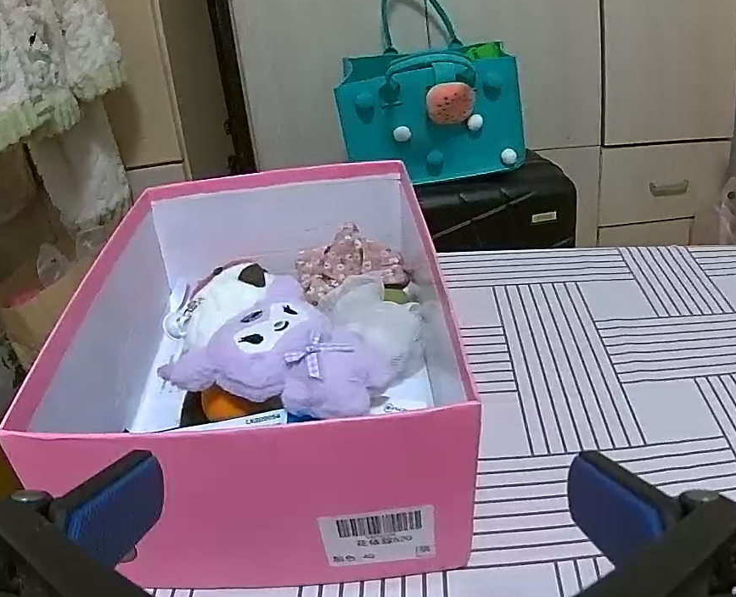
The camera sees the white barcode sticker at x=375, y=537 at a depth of 26.0cm.
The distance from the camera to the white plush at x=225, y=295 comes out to 39.0cm.
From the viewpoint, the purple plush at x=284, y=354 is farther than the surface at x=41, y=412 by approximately 6.5cm.
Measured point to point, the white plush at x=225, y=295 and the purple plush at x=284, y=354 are 8.2cm apart.
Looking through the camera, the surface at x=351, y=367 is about 32.5cm away.
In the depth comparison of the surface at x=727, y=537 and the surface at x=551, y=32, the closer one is the surface at x=727, y=537.
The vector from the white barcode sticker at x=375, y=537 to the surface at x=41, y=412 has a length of 16.4cm.
